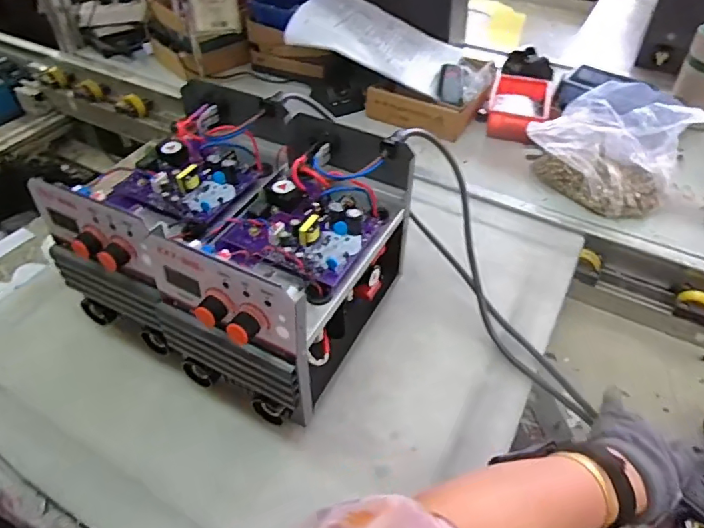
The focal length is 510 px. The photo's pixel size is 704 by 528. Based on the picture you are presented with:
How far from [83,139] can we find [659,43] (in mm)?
1271

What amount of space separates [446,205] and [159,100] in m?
0.64

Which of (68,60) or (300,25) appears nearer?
(300,25)

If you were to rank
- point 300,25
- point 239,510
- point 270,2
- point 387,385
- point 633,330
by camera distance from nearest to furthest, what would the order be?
point 239,510, point 387,385, point 633,330, point 300,25, point 270,2

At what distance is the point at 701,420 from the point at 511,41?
3.516 ft

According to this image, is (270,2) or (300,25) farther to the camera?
(270,2)

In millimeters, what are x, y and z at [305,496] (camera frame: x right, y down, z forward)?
(-43, 215, 483)

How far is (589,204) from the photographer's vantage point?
2.398 feet

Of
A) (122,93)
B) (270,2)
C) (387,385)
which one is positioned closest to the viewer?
(387,385)

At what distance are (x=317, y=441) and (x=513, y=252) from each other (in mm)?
354

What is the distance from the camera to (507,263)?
668 mm

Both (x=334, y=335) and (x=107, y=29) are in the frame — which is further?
(x=107, y=29)

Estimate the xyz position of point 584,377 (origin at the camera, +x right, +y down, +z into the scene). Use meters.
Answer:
(0.289, 0.140, 0.638)

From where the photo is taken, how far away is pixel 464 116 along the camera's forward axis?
883 millimetres

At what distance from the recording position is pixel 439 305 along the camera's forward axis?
24.28 inches

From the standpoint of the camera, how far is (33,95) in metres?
1.10

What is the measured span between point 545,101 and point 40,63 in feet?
3.37

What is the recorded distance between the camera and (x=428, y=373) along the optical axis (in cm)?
56.3

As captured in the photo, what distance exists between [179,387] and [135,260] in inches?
6.08

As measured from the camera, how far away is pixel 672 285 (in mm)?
683

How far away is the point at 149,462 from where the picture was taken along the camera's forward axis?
499 mm

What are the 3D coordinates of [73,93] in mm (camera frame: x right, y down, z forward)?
(-562, -344, 1037)

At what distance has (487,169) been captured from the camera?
0.81 meters
